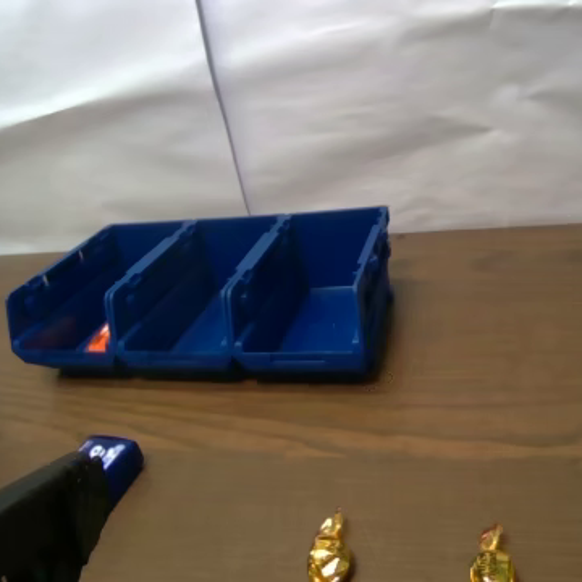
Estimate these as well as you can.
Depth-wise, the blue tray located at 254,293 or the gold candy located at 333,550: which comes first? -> The gold candy
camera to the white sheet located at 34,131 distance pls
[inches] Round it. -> 26 inches
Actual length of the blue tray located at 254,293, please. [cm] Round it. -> 32 centimeters
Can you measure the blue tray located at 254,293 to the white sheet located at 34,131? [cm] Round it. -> 44 centimeters
